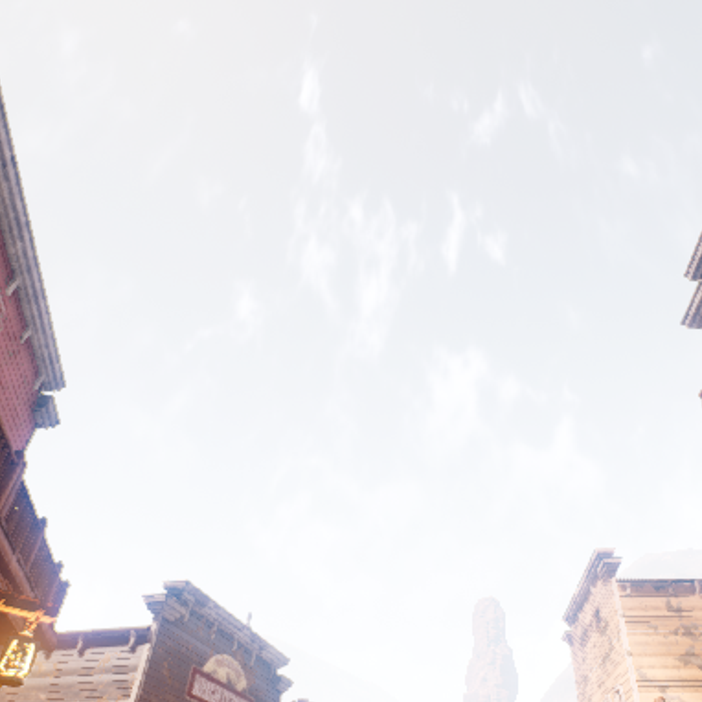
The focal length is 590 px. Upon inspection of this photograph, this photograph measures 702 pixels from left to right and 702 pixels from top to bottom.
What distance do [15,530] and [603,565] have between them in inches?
866

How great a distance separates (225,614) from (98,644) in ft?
14.6

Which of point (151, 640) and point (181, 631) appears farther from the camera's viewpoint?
point (181, 631)

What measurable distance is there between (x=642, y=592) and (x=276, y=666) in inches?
637

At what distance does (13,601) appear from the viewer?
544 centimetres

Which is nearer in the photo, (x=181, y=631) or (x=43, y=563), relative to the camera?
(x=43, y=563)

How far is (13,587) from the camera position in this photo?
9503 millimetres

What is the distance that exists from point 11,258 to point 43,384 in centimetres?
464

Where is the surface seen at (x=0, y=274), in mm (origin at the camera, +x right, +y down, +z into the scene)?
(-7758, -1526, 14942)

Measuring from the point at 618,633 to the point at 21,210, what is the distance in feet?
79.8

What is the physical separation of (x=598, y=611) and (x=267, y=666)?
15.1 meters

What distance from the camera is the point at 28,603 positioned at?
5.50 meters

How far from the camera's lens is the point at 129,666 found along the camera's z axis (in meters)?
17.6

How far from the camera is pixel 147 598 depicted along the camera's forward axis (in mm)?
18717

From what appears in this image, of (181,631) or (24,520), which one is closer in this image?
(24,520)

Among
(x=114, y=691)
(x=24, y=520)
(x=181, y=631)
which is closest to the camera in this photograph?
(x=24, y=520)

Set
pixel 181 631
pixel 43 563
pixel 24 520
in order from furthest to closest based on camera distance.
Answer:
pixel 181 631 → pixel 43 563 → pixel 24 520

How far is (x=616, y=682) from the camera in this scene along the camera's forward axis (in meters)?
21.6

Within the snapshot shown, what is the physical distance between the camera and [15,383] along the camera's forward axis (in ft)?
54.7

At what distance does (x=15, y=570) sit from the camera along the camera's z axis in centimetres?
923

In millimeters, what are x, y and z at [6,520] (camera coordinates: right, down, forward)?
(-4985, 2605, 9168)

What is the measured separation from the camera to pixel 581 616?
27573mm

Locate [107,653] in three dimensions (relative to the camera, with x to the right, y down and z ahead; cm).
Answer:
(-737, 944, 1815)
